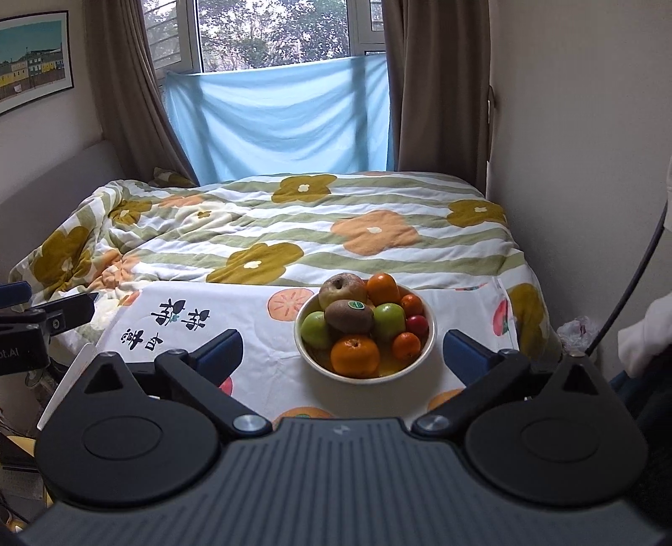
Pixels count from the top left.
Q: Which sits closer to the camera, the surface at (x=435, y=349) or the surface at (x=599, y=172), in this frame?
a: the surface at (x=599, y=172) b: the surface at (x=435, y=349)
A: b
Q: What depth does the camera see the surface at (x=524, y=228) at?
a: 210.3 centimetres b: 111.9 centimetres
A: b
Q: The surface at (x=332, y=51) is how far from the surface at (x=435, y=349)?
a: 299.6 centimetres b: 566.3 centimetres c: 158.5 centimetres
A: c
